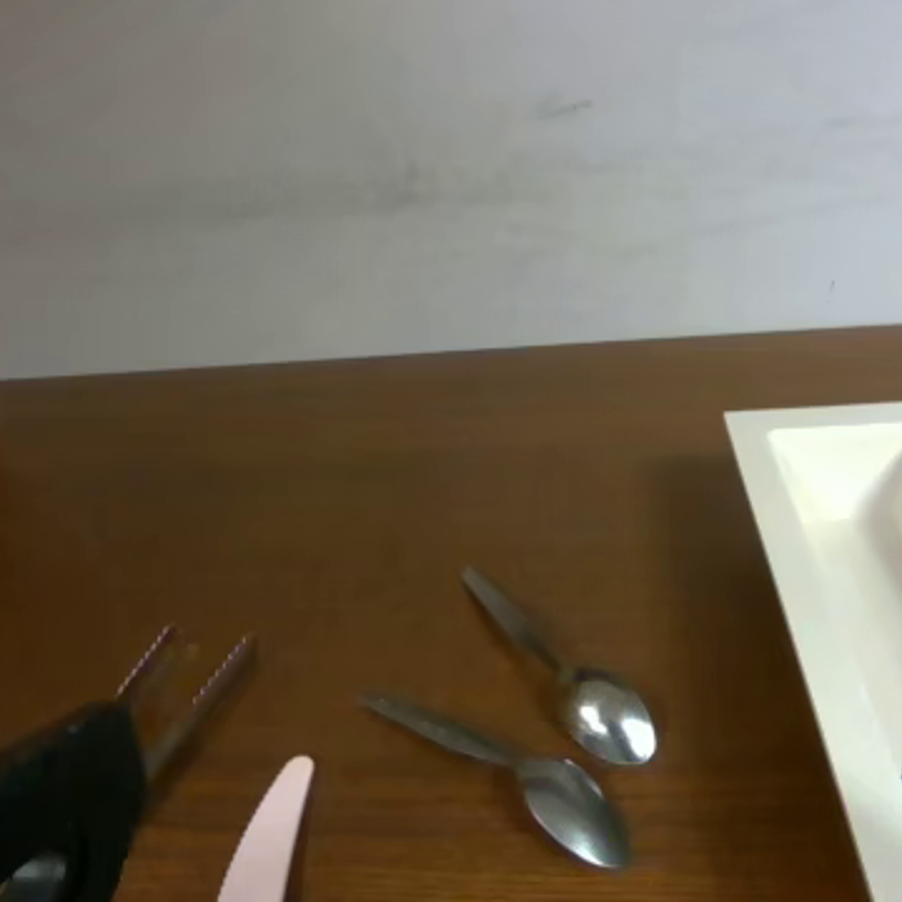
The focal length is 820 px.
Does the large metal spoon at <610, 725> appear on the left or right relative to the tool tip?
Right

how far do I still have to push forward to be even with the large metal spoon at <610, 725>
Around 15.0 cm

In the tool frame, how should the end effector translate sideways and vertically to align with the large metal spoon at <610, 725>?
2.9 cm to the right and 14.5 cm down

